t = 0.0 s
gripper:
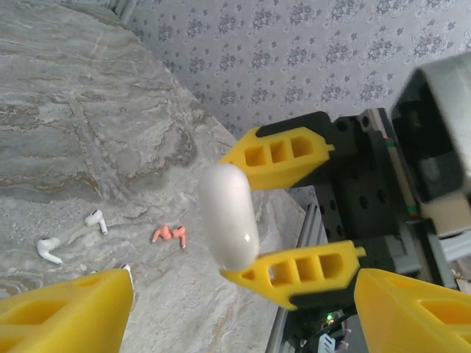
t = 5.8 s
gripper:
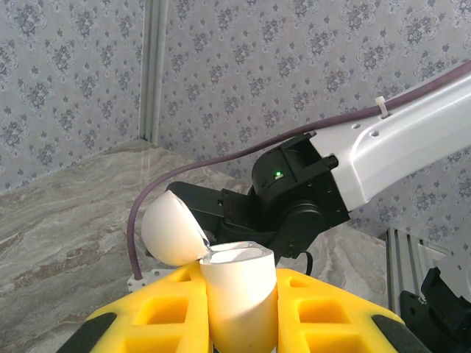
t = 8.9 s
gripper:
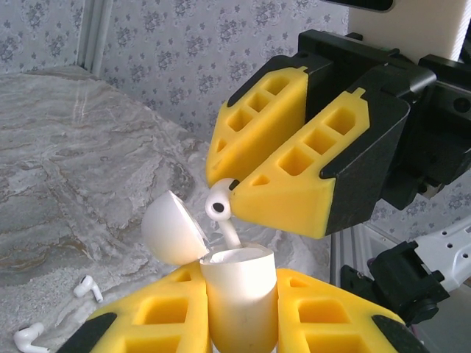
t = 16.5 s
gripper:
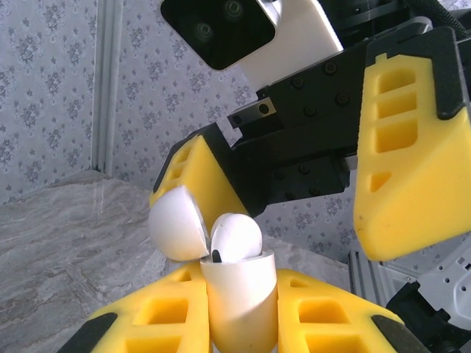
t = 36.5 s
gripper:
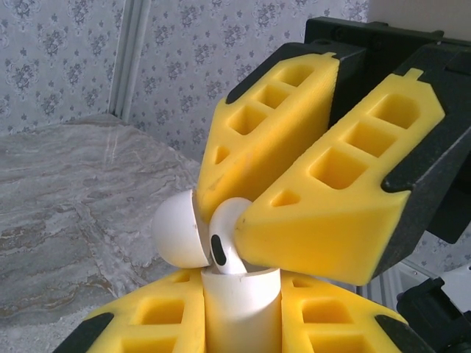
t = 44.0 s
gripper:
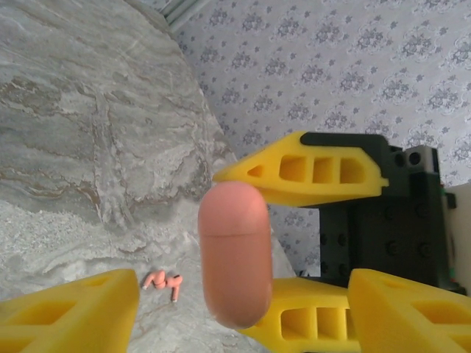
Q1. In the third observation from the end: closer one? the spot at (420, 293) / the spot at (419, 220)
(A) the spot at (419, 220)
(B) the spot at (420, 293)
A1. (A)

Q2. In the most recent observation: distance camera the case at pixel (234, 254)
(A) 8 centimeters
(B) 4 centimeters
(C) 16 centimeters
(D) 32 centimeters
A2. (A)

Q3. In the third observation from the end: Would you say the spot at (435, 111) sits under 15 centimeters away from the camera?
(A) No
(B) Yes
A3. (B)

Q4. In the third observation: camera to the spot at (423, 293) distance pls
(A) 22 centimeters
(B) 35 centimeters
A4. (B)

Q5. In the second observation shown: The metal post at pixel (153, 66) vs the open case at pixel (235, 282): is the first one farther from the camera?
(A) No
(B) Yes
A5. (B)

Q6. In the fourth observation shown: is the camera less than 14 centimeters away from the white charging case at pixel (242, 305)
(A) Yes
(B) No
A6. (A)

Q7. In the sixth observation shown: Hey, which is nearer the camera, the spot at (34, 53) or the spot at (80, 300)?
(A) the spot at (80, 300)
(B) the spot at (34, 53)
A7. (A)

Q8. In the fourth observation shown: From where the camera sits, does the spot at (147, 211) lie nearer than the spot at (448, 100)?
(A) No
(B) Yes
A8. (A)

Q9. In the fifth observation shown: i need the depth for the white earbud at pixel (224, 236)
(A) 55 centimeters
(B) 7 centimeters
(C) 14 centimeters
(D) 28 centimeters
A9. (B)

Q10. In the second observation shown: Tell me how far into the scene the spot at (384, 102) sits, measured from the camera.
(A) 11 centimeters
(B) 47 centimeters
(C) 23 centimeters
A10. (C)

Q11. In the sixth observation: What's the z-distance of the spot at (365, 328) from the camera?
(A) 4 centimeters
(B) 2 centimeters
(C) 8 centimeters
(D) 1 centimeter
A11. (C)

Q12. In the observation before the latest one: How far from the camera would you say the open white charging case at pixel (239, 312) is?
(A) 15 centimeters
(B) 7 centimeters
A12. (B)

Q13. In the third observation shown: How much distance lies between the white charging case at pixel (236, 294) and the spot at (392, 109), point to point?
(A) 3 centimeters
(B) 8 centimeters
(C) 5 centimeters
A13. (B)

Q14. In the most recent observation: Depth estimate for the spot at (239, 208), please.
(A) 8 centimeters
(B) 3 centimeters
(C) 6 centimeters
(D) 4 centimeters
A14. (A)

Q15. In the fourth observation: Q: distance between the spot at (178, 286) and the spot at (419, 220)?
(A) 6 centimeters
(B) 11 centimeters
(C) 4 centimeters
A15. (A)

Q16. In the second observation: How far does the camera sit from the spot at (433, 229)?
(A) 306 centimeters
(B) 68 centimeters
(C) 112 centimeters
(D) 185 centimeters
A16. (B)

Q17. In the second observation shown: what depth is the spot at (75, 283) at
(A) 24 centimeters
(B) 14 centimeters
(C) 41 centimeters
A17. (C)

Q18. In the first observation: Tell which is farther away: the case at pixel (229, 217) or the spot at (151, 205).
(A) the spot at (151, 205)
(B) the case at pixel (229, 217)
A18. (A)

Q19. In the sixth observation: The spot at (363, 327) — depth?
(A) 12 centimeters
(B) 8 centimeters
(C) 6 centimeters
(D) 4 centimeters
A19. (B)

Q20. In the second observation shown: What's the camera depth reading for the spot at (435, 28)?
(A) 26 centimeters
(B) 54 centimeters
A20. (B)

